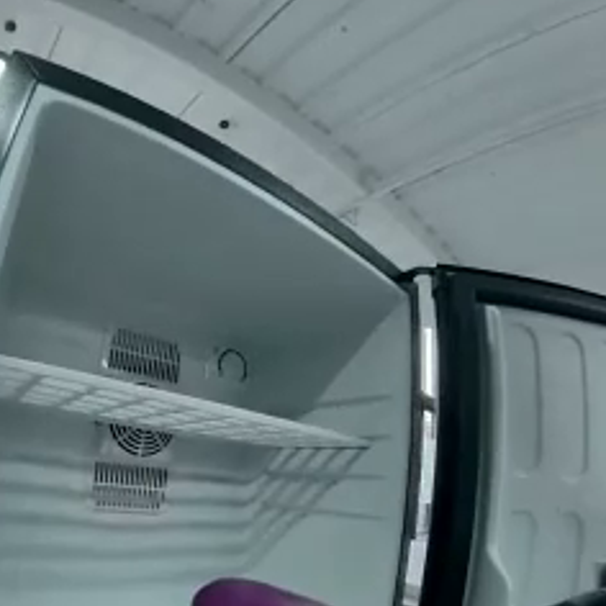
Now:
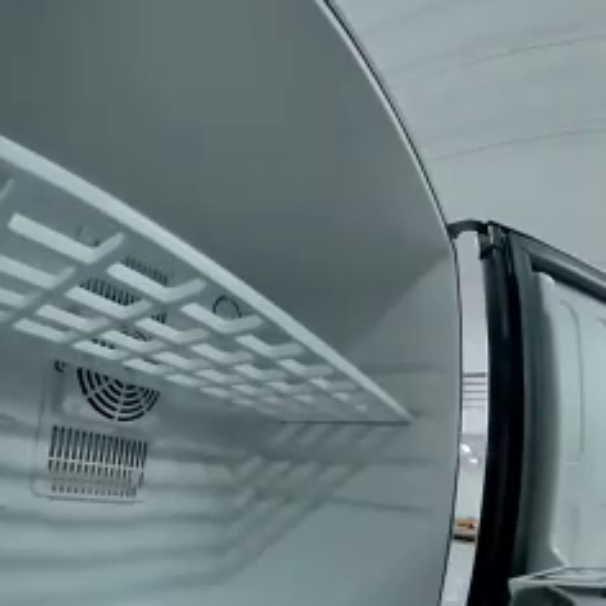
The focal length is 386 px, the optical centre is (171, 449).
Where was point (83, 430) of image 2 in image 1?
[117, 463]
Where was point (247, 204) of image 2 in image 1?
[221, 290]
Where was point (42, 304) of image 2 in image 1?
[82, 395]
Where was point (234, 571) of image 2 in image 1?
[249, 567]
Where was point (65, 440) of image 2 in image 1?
[105, 471]
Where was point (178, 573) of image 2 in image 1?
[198, 567]
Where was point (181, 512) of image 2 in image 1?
[197, 519]
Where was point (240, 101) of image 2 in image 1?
[188, 235]
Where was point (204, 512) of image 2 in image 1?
[217, 519]
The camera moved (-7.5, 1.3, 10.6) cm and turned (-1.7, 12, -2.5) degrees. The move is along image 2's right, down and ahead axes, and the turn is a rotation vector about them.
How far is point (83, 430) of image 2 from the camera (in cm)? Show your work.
Match in image 1: (117, 463)
Lens distortion: small
With the camera's turn undone = (117, 463) rotated by (1.7, -12, 2.5) degrees = (31, 448)
Parallax in x = 31 - 83 = -52 px
Pixels from centre = 31 - 171 = -140 px
Depth = (focal length * move right - pixels from centre * move ahead) / parallax = (386 * (-7.5) - (-140) * 10.6) / (-52) = (-2895 - (-1484)) / (-52) = -1411 / (-52) = 27.1 cm
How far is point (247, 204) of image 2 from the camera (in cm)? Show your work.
Match in image 1: (221, 290)
Lens distortion: too large to triangulate
Depth by eye: about 25.0 cm
